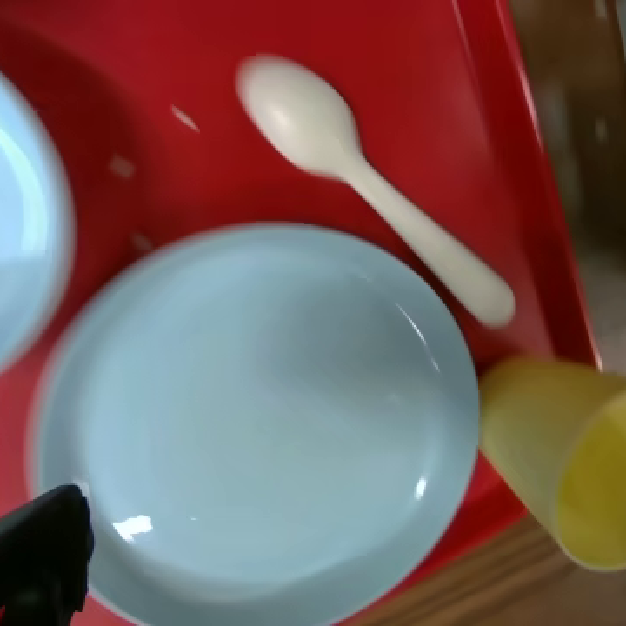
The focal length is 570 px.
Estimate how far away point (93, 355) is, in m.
0.22
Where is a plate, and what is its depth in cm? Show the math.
Pixel: (256, 419)
Opposite edges: (35, 425), (477, 425)
Size in pixels = 477 - 35 = 442 px
Physical size: about 18.5 cm
Depth = focal length * physical size / size in pixels = 570 * 18.5 / 442 = 23.9 cm
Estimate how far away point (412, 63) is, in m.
0.24
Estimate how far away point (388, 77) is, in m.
0.24
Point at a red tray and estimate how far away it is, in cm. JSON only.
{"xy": [113, 63], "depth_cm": 20.4}
